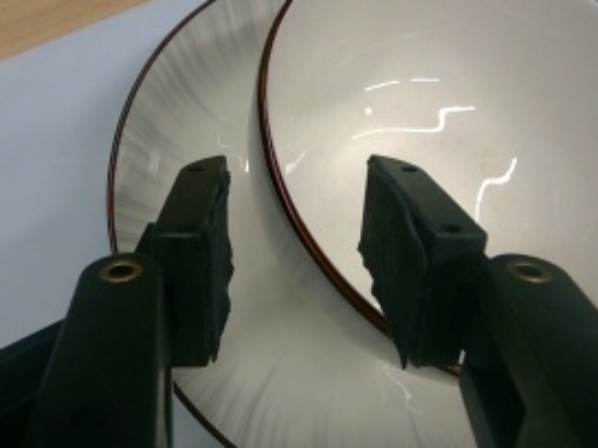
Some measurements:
Query: Would pixel (187, 47) be more than 40 cm from the camera in this shot?
A. No
B. Yes
Result: A. No
Query: What depth would a depth sensor at the camera report for pixel (293, 295)?
A. 90 cm
B. 51 cm
C. 16 cm
D. 28 cm
Result: C. 16 cm
Query: Can you measure pixel (456, 255) to pixel (313, 376)?
A. 8 cm
B. 4 cm
Result: A. 8 cm
Query: How far is pixel (38, 273) from pixel (249, 93)?
A. 30 cm
B. 53 cm
C. 9 cm
D. 17 cm
Result: C. 9 cm
Query: Depth order question: does pixel (456, 255) come after pixel (313, 376) going away from the camera?
A. Yes
B. No
Result: B. No
Query: Is the distance from the camera to pixel (249, 93) smaller than the distance from the camera to pixel (38, 273)?
A. No
B. Yes
Result: A. No
